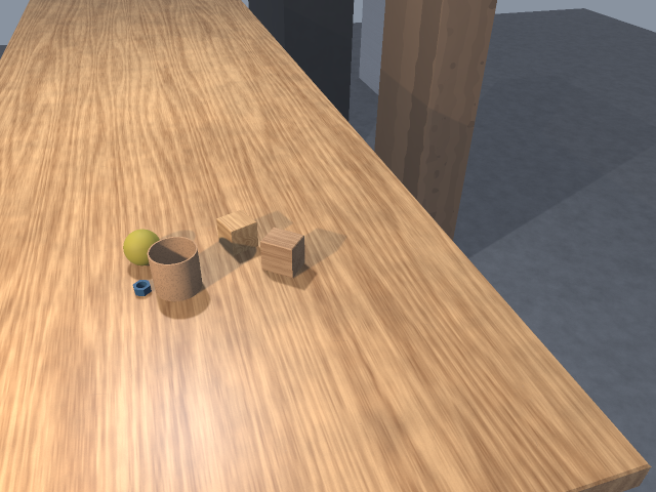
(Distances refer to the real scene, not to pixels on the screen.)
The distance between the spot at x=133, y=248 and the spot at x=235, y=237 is 107 millimeters.
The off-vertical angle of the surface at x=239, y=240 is 0 degrees.
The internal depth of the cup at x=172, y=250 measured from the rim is 43 millimeters.
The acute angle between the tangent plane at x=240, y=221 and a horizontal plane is 1 degree.
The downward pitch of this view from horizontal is 36 degrees.
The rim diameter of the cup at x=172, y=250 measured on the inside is 46 millimeters.
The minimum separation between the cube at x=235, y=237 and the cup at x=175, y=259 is 49 millimeters.
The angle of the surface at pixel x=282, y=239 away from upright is 90 degrees.
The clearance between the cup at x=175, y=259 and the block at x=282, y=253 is 65 millimeters.
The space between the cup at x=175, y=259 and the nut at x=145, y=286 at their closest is 3 millimeters.
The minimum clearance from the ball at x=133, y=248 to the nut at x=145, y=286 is 23 millimeters.
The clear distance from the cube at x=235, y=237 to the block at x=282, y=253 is 27 millimeters.
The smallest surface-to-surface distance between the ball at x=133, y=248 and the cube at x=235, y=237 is 65 millimeters.
